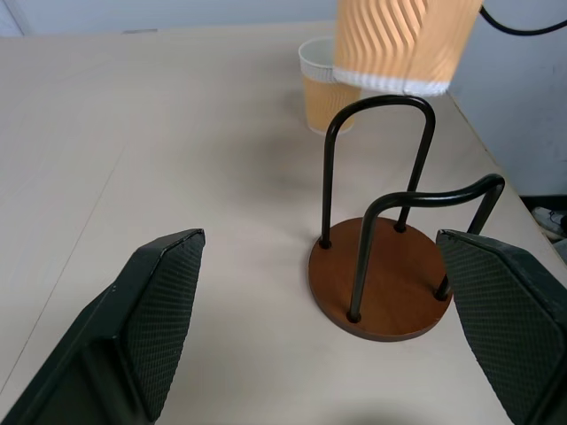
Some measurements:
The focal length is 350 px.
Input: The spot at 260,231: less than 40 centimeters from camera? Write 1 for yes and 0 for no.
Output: 1
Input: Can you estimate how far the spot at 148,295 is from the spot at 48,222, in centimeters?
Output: Approx. 31.9 centimeters
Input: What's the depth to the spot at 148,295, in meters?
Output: Approx. 0.067 meters
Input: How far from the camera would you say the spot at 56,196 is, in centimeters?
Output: Approx. 34.5 centimeters
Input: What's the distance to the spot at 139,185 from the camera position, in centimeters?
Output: Approx. 34.9 centimeters
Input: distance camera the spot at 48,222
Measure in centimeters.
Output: Approx. 32.1 centimeters
